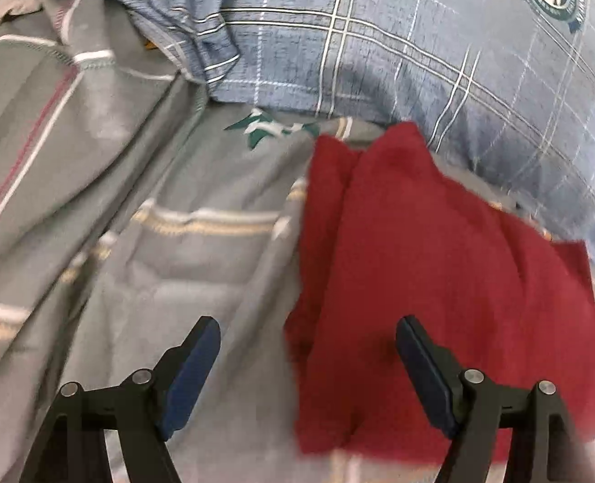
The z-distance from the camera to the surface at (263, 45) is 9.4 inches.
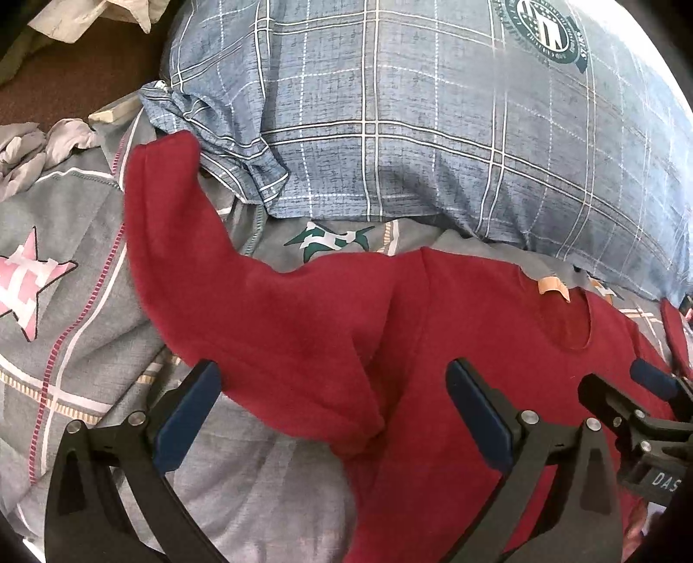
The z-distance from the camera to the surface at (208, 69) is 8.7 inches.
